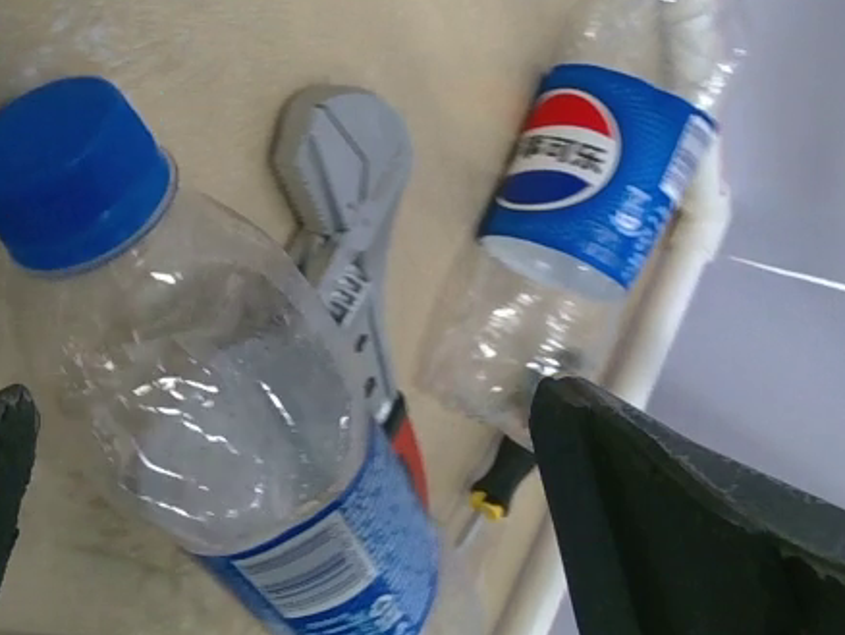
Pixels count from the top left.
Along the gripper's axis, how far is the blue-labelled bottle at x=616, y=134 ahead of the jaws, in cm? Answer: 15.7 cm
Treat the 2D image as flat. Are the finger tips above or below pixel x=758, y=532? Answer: Above
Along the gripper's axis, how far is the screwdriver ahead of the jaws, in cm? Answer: 9.9 cm
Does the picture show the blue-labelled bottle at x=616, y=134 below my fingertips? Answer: No
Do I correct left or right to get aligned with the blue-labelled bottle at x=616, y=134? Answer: Right
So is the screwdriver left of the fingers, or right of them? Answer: Right
